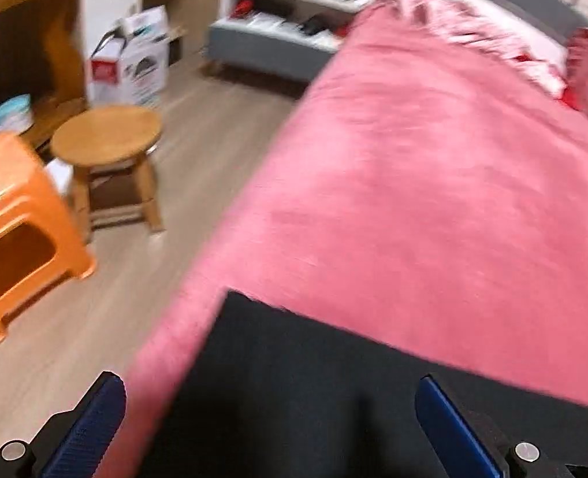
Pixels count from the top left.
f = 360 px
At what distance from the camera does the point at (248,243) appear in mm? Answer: 209
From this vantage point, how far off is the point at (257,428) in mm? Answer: 136
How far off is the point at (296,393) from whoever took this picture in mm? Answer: 149
